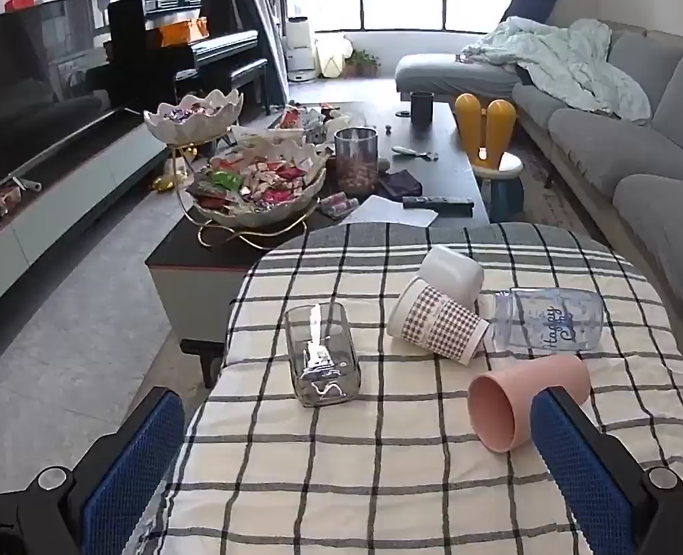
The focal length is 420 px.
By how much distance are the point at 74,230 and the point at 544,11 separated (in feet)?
11.302

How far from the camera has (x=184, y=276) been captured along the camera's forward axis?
2.553ft

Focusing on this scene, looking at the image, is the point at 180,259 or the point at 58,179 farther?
the point at 58,179

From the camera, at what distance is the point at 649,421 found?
32.7cm

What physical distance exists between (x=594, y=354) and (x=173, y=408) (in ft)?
1.521

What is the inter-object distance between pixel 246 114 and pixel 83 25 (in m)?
1.497

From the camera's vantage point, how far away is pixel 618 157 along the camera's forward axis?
3.688 feet

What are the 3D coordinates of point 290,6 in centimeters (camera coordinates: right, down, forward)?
(-59.7, -303.0, 396.7)

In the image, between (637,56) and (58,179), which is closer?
(58,179)

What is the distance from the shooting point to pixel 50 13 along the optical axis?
4.480ft

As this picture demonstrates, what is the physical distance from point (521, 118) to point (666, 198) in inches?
56.58

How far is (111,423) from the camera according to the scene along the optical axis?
935mm

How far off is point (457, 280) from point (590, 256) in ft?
0.879

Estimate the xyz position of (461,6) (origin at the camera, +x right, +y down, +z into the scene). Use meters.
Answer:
(1.296, -2.993, 3.786)

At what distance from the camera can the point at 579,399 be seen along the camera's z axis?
32.7 cm

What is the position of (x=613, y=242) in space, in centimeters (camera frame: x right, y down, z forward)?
(87.9, -11.1, 114.6)

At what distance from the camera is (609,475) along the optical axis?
0.208 feet

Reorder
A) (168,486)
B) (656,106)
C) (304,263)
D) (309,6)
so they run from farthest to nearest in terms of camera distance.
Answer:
1. (309,6)
2. (656,106)
3. (304,263)
4. (168,486)

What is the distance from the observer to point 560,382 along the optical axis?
12.85 inches

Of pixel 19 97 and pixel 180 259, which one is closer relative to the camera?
pixel 180 259

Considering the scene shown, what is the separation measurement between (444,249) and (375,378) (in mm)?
173

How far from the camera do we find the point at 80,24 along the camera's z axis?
1.610 meters

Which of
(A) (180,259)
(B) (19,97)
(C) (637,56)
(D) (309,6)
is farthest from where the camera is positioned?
(D) (309,6)
